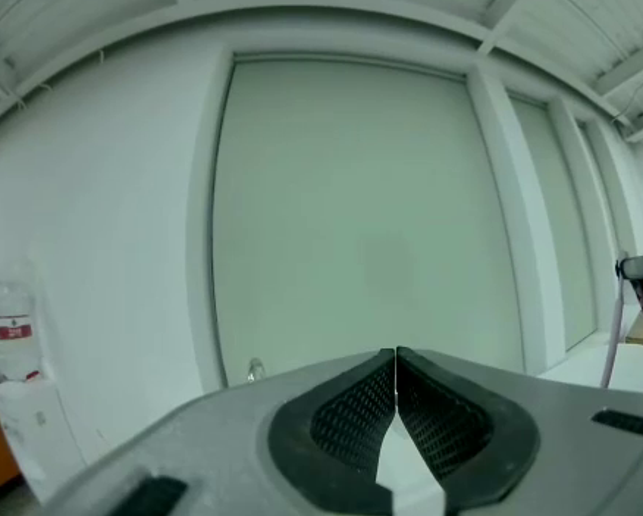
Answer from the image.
(1) need distance pixel [309, 244] to pixel [309, 269]
Give it in centimeters. No need to be exact. Tell me briefly.
Solution: Approximately 11 cm.
(2) What's the as-the-crow-flies distance from pixel [539, 327] to pixel [260, 137], in centimeters? No need to be exact. Answer in a sentence.
Solution: They're about 178 cm apart.
(3) Is pixel [505, 224] at less than 200 cm from the camera? Answer yes or no.
Solution: yes
(4) Pixel [557, 349] — depth, in centimeters? No need to be exact. Answer in a sentence.
Solution: The camera is 77 cm from pixel [557, 349].
